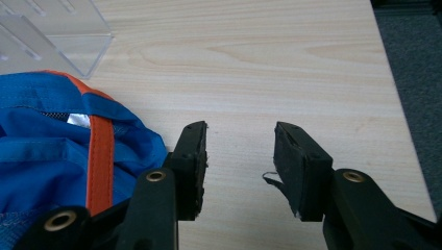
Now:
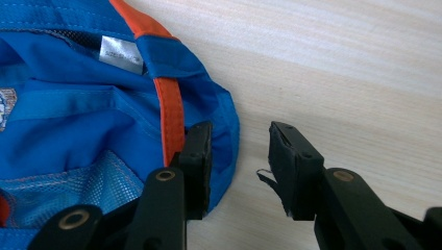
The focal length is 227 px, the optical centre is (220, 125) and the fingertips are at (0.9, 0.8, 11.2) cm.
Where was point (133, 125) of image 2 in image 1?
[82, 176]
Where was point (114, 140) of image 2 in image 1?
[60, 191]
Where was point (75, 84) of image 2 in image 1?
[34, 137]
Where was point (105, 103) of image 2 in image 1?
[58, 153]
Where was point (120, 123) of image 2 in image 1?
[68, 172]
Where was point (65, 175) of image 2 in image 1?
[1, 218]
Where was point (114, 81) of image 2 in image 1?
[68, 135]
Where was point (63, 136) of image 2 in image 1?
[13, 181]
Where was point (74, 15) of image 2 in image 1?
[51, 101]
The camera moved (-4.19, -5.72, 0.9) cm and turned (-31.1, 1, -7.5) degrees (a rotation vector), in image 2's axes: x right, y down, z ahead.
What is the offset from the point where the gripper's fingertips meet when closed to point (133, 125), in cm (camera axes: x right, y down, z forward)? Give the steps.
Match in image 1: (82, 176)
Lens distortion: small
With the camera's turn undone = (82, 176) rotated by (31.1, -1, 7.5) degrees = (72, 29)
Shift in y = 29 − 125 = -96 px
Pixels from centre = 29 − 125 = -96 px
Depth = (focal length × move down − pixels from centre × move ahead) / shift = (227 × (-5.72) − (-96) × 0.9) / (-96) = (-1298.44 − (-86.4)) / (-96) = -1212.04 / (-96) = 12.6 cm
Right of the camera = (x − centre x) × depth / focal length = (133 − 220) × 12.6 / 227 = -4.8 cm
Down from the camera = (y − centre y) × depth / focal length = (125 − 125) × 12.6 / 227 = 0.0 cm
From the fingertips = (right, down, depth) − fingertips = (-4.8, 0.0, 12.6) − (0.9, 0.8, 11.2) = (-5.7, -0.8, 1.4) cm
Between the fingers? no
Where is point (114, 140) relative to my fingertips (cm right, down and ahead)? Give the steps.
Match in image 1: (60, 191)
Lens distortion: small
With the camera's turn undone = (60, 191) rotated by (31.1, -1, 7.5) degrees = (52, 42)
Shift in y = 42 − 140 = -98 px
Pixels from centre = 42 − 125 = -83 px
Depth = (focal length × move down − pixels from centre × move ahead) / shift = (227 × (-5.72) − (-83) × 0.9) / (-98) = (-1298.44 − (-74.7)) / (-98) = -1223.74 / (-98) = 12.5 cm
Right of the camera = (x − centre x) × depth / focal length = (114 − 220) × 12.5 / 227 = -5.8 cm
Down from the camera = (y − centre y) × depth / focal length = (140 − 125) × 12.5 / 227 = 0.8 cm
From the fingertips = (right, down, depth) − fingertips = (-5.8, 0.8, 12.5) − (0.9, 0.8, 11.2) = (-6.7, 0.0, 1.3) cm
Between the fingers? no
